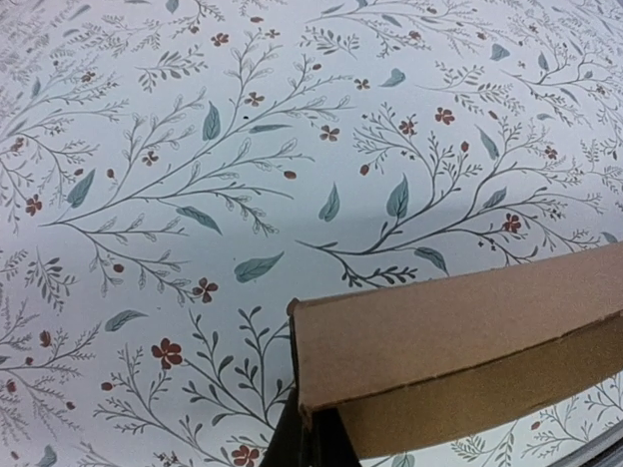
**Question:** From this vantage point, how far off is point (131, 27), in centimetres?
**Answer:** 26.1cm

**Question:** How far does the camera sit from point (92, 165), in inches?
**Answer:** 8.6in

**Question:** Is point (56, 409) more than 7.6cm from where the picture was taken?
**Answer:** yes

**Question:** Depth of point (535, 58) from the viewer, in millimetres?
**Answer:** 271mm

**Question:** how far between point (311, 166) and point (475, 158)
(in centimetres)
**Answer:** 12.3cm

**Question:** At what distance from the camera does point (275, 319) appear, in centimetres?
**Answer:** 19.4cm

